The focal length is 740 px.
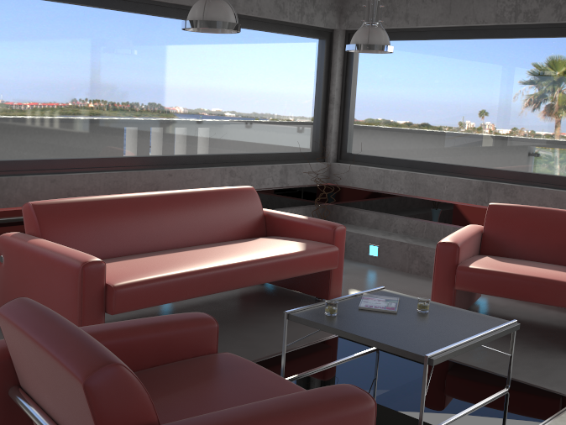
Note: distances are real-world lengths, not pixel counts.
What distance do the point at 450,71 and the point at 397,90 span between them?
0.64 meters

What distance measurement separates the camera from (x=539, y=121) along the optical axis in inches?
283

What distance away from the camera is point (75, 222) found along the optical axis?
5.11 m

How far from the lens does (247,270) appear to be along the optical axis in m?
5.24

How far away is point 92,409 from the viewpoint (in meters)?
2.13

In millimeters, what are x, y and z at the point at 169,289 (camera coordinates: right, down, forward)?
(-724, 489, 4704)

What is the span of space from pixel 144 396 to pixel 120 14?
4764 millimetres

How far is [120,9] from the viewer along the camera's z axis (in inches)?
246

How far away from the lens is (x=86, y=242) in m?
5.15

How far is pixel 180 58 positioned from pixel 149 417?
16.7ft

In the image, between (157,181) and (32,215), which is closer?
(32,215)

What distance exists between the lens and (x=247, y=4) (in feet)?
23.7

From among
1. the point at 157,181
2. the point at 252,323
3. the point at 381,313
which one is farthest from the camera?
the point at 157,181

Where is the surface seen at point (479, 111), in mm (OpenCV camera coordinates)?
(1945, -1008, 7573)

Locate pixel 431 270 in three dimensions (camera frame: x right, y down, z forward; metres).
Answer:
(1.44, 0.57, 7.40)

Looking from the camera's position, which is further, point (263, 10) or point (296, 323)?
point (263, 10)

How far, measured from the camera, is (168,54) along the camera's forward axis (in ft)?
22.2

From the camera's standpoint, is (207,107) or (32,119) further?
(207,107)

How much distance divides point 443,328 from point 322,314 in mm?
685

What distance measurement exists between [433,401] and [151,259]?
2.09 metres

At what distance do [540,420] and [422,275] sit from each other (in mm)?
3316

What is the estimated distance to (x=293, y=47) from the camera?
26.4 ft

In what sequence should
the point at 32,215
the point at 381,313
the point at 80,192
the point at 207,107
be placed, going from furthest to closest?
1. the point at 207,107
2. the point at 80,192
3. the point at 32,215
4. the point at 381,313
